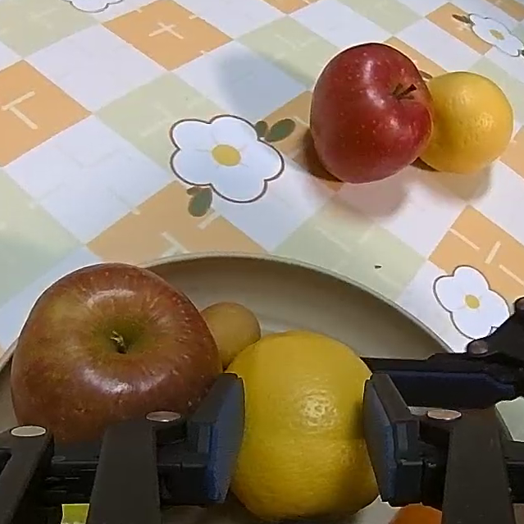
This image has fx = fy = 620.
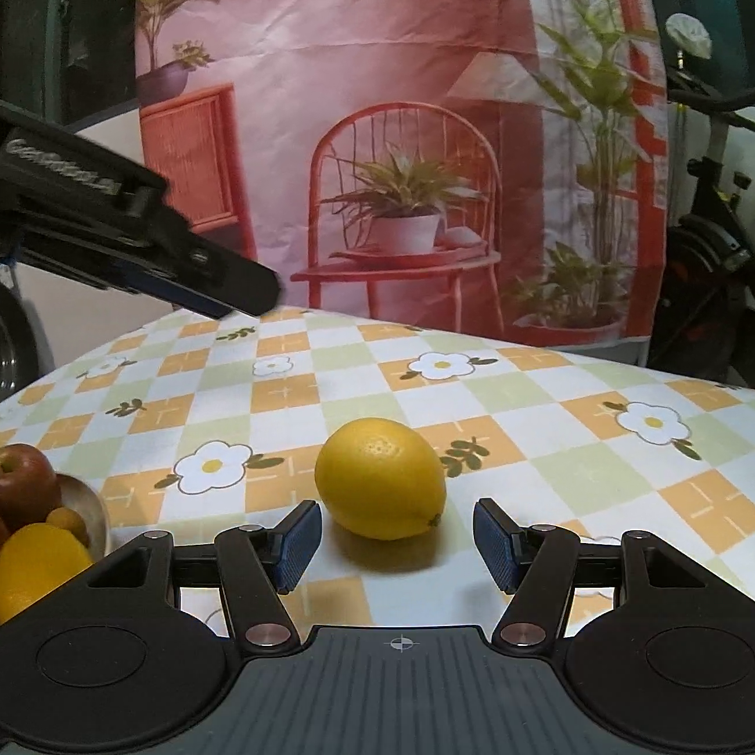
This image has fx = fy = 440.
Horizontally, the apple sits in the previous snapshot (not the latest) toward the right.
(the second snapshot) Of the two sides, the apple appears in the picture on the left.
